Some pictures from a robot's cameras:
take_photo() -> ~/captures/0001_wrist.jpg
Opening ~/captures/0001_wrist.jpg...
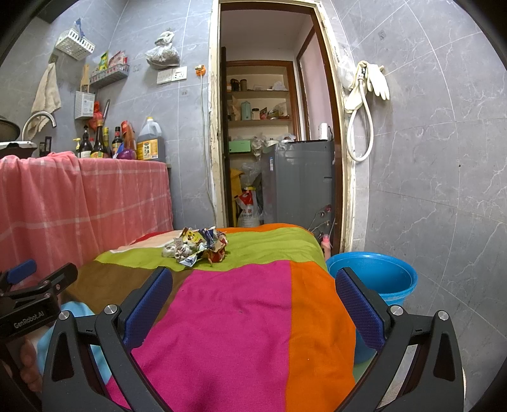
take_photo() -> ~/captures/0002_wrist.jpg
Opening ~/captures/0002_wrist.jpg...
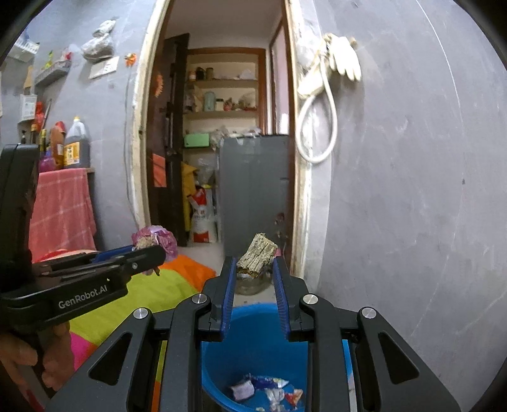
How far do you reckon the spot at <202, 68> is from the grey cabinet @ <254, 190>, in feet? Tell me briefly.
About 5.5ft, straight-line.
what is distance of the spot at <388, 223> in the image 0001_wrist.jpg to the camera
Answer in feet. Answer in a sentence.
The camera is 2.6ft from the spot at <388, 223> in the image 0001_wrist.jpg.
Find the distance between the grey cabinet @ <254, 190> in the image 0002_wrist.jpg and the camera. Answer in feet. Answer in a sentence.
I'd estimate 3.8ft.
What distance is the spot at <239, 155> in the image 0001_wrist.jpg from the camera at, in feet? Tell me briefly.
Somewhere near 6.7ft.
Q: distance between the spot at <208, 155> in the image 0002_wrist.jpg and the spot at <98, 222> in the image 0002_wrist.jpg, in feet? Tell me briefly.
Roughly 4.2ft.
